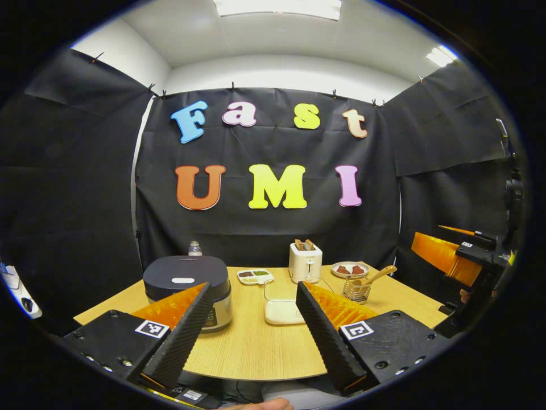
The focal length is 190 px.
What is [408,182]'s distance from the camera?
0.94m

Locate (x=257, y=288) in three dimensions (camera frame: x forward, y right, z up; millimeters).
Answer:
(643, -57, -374)

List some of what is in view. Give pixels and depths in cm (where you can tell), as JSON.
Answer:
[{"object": "pale button", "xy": [182, 280]}, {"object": "small plate", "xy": [350, 269], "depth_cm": 76.4}, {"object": "divided tray", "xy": [255, 276], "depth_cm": 74.9}, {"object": "white toaster", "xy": [305, 262], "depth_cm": 66.8}, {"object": "table", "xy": [252, 347]}, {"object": "low white rectangular container", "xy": [284, 312], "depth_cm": 44.6}]

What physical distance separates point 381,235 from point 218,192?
1.02 m

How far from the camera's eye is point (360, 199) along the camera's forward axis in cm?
101.4

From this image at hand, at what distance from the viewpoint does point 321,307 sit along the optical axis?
0.314ft

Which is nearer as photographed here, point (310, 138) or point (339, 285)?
point (339, 285)

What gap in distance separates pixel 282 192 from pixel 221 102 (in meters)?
0.80

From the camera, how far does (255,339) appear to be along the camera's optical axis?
1.081 feet

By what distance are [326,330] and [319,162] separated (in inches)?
42.11

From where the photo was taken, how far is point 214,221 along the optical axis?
97.9 cm

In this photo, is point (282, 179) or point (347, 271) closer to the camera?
point (347, 271)

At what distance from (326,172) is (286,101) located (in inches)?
23.68

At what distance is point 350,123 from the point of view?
1044 millimetres

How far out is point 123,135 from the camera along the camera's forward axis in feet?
2.37

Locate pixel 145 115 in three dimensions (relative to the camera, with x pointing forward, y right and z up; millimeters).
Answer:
(890, -874, 718)

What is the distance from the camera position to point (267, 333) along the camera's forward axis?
0.36 m

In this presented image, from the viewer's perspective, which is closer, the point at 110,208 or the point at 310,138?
the point at 110,208
